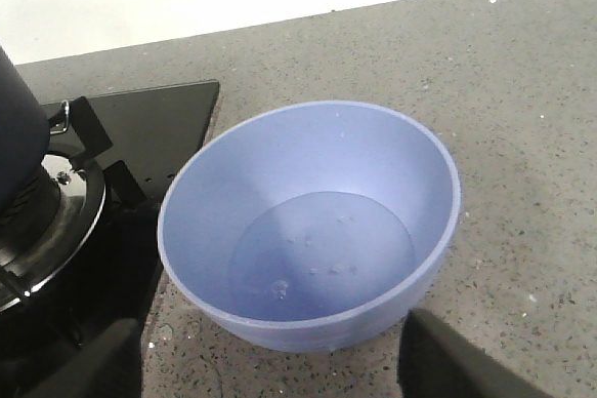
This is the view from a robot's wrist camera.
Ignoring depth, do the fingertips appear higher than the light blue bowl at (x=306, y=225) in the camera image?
No.
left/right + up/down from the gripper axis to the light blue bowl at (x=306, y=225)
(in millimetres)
23 millimeters to the right, 45 millimeters down.
